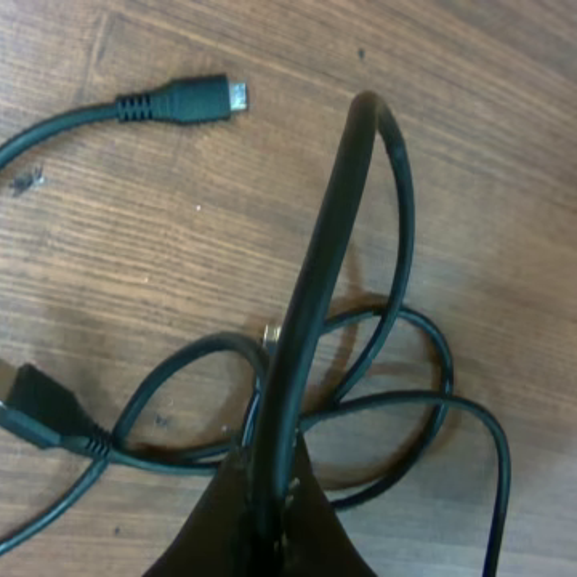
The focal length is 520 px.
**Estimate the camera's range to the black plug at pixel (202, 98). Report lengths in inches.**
Its depth is about 7.1 inches.

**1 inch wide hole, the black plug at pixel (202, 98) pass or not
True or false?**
True

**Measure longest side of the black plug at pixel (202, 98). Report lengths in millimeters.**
Roughly 45 millimeters.

